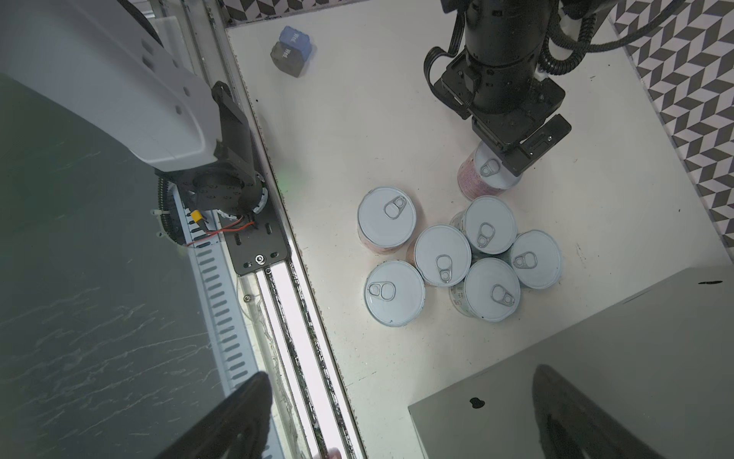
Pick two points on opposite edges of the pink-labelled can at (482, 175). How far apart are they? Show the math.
Real size ≈ 6.6 cm
Edges: (465, 161), (501, 192)
Apparent size = √((501 − 465)² + (192 − 161)²) = 48 px
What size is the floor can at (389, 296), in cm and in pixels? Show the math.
Real size ≈ 7.3 cm
Edges: (370, 312), (418, 273)
Apparent size = √((418 − 370)² + (312 − 273)²) = 62 px
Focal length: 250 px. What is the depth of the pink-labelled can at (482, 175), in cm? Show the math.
Distance from the camera = focal length × real size / apparent size = 250 × 6.6 / 48 = 34.4 cm
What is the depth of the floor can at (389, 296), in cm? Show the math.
Distance from the camera = focal length × real size / apparent size = 250 × 7.3 / 62 = 29.4 cm
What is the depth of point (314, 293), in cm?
35.0
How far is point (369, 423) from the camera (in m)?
0.33
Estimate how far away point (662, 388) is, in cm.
20.8
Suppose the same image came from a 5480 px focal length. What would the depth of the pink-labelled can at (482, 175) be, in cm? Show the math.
Distance from the camera = focal length × real size / apparent size = 5480 × 6.6 / 48 = 753.5 cm
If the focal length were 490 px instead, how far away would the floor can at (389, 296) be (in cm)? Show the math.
Distance from the camera = focal length × real size / apparent size = 490 × 7.3 / 62 = 57.7 cm
